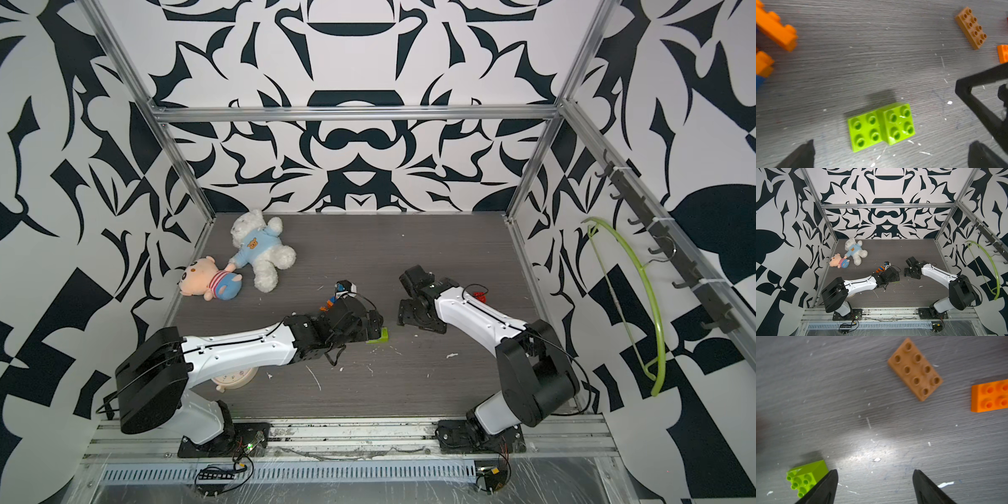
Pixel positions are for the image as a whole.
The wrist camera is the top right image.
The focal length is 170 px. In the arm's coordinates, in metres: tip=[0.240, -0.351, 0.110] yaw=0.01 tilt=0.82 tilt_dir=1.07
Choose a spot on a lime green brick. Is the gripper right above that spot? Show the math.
Lime green brick: at (880, 126)
Where the gripper would land: (849, 131)
Gap right in the picture ≈ 0.032 m
Gap up in the picture ≈ 0.004 m
Picture right, in the arm's axes = (cos(yaw), sin(yaw)) = (cos(0.01), sin(0.01)) = (1.000, 0.010)
Picture up, in the arm's axes = (-sin(yaw), cos(yaw)) = (-0.010, 1.000)
Move = gap right × picture right + gap up × picture up = 0.032 × (1.000, 0.010) + 0.004 × (-0.010, 1.000) = (0.032, 0.004) m
Goal = tip + move = (0.240, -0.351) + (0.032, 0.004) = (0.272, -0.347) m
Length of the move = √(0.032² + 0.004²) = 0.032 m
Lined up (within 0.02 m)? 0.032 ≥ 0.02, so no
